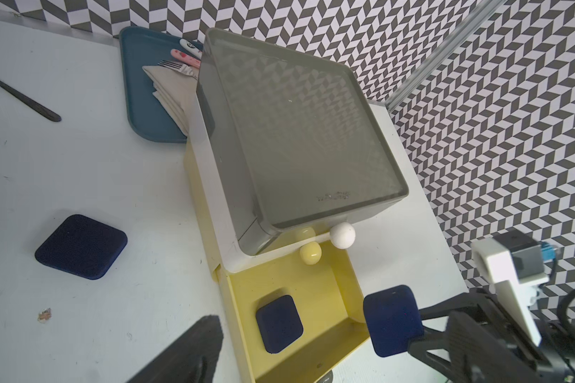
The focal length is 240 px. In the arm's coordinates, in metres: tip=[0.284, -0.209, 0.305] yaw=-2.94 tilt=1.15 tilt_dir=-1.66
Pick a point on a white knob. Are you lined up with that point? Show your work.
White knob: at (342, 233)
Going straight down, the gripper lands at: (197, 345)
Offset right in the image ≈ 0.096 m
Offset up in the image ≈ 0.096 m
Image right, in the arm's axes = (cos(yaw), sin(yaw)) = (cos(-2.94), sin(-2.94)) = (-0.980, -0.200)
Image up, in the arm's axes = (-sin(yaw), cos(yaw)) = (0.200, -0.980)
Move = offset right × image right + offset up × image up = 0.096 × (-0.980, -0.200) + 0.096 × (0.200, -0.980) = (-0.075, -0.113) m
New position = tip + move = (0.284, -0.209) + (-0.075, -0.113) = (0.209, -0.322) m
Length of the move = √((-0.075)² + (-0.113)²) = 0.136 m
Lined up (within 0.02 m)? 0.136 ≥ 0.02, so no
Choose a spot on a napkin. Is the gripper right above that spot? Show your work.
Napkin: at (175, 85)
Going straight down, the gripper lands at: (197, 345)
Offset right in the image ≈ -0.131 m
Offset up in the image ≈ 0.337 m
Image right, in the arm's axes = (cos(yaw), sin(yaw)) = (cos(-2.94), sin(-2.94)) = (-0.980, -0.200)
Image up, in the arm's axes = (-sin(yaw), cos(yaw)) = (0.200, -0.980)
Move = offset right × image right + offset up × image up = -0.131 × (-0.980, -0.200) + 0.337 × (0.200, -0.980) = (0.196, -0.304) m
New position = tip + move = (0.284, -0.209) + (0.196, -0.304) = (0.480, -0.513) m
Length of the move = √(0.196² + (-0.304)²) = 0.362 m
Lined up (within 0.02 m)? 0.362 ≥ 0.02, so no
